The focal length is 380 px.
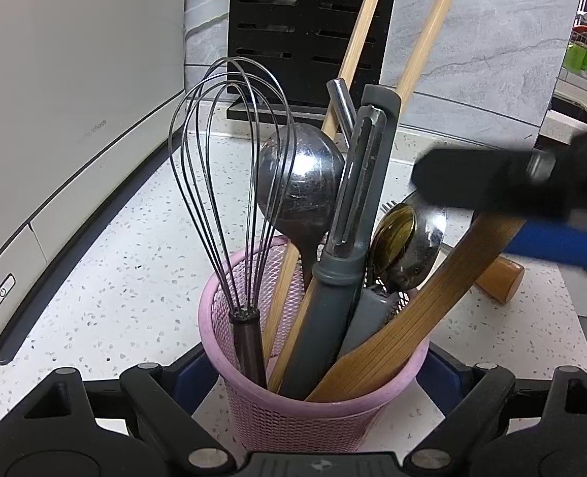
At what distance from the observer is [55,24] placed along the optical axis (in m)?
0.185

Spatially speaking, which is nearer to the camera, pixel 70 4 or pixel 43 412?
pixel 43 412

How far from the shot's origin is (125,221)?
0.328 m

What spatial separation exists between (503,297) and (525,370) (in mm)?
65

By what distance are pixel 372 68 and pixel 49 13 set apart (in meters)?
0.292

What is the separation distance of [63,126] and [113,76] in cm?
7.3

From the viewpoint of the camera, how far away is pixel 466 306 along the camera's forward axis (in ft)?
0.912

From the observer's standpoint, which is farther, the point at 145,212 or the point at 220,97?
the point at 220,97

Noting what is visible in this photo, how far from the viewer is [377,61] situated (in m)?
0.340

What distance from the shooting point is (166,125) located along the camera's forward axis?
0.399m

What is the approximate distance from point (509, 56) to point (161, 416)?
1.503ft

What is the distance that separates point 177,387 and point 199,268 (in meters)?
0.198

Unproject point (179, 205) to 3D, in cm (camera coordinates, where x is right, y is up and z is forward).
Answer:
(-10.8, 3.2, 35.0)

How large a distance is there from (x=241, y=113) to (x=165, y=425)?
1.229ft

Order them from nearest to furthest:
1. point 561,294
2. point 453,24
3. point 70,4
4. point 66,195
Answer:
point 70,4
point 66,195
point 561,294
point 453,24

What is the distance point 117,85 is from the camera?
28.7cm

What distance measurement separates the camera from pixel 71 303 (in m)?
0.253

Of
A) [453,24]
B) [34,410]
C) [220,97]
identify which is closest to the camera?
[34,410]

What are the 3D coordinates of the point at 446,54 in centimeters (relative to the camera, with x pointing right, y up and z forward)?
(16.7, 21.0, 36.5)

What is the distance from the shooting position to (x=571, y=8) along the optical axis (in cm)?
28.3

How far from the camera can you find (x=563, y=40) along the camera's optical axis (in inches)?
12.24

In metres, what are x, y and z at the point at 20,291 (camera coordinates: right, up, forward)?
(-0.191, -0.033, 0.212)

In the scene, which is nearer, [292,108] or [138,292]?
[138,292]
